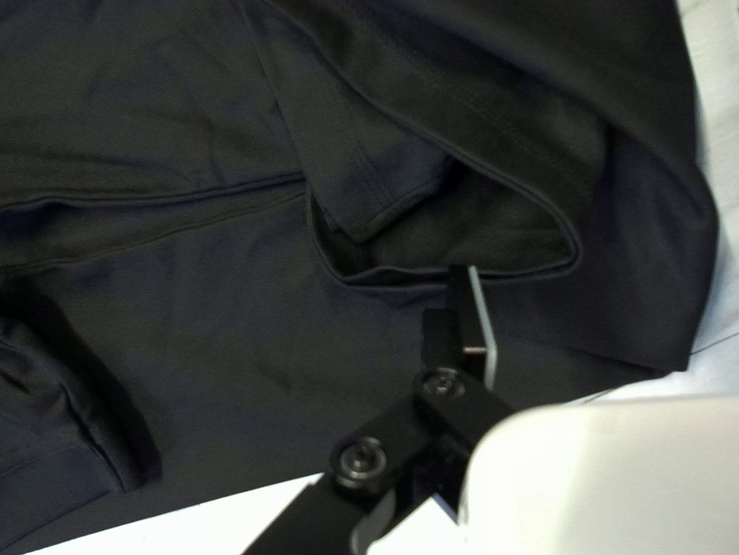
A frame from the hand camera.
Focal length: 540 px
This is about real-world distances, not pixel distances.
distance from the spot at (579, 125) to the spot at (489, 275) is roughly 6.7cm
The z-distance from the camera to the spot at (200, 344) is 24.1cm.
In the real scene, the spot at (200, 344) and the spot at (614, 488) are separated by 20.3cm, point to point.
